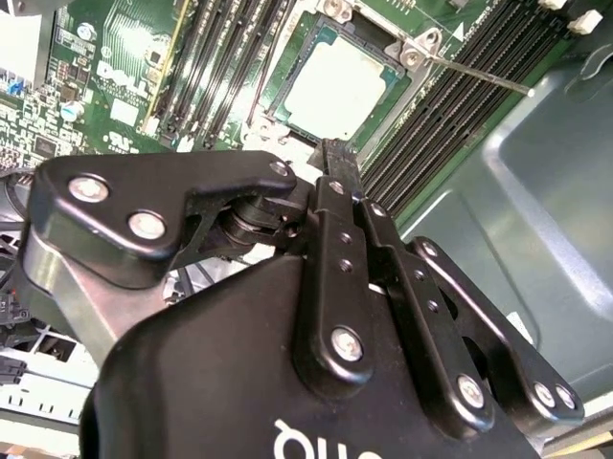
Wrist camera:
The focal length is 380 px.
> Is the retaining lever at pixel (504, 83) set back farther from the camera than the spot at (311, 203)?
yep
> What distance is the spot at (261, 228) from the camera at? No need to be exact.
Roughly 12 cm from the viewpoint.
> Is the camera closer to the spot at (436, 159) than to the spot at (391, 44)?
nope
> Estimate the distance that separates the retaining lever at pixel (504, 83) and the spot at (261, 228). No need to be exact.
Best guess: 11 cm.
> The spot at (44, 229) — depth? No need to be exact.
Maybe 7 cm.
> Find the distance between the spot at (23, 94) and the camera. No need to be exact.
Roughly 21 cm.
